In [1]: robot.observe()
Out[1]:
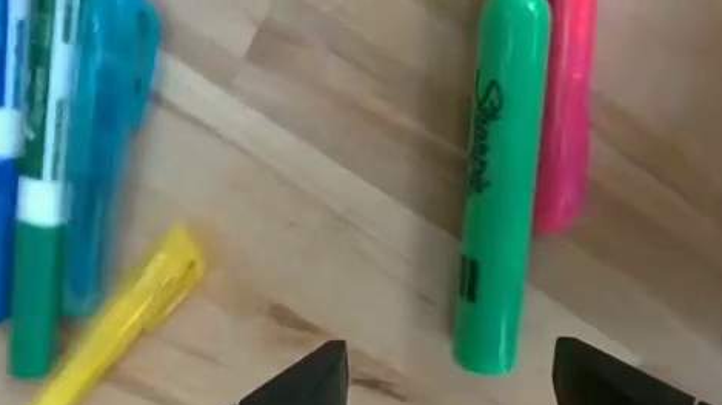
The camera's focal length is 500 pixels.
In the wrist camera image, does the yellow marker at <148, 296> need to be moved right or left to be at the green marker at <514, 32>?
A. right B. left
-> A. right
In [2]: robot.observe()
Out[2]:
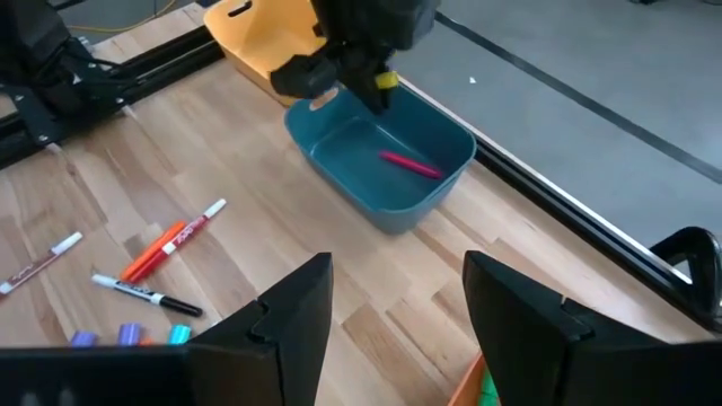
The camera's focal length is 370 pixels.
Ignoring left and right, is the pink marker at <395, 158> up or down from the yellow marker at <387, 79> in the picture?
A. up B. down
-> B. down
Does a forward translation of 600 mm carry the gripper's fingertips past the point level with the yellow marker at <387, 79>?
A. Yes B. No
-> A. Yes
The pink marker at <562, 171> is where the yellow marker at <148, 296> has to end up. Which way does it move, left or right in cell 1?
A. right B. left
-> A. right
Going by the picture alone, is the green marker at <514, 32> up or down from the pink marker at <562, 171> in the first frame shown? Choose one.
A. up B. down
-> A. up
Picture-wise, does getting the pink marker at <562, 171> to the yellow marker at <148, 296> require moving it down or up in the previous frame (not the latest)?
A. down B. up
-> A. down
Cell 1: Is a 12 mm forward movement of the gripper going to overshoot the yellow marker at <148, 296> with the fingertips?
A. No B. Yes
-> A. No
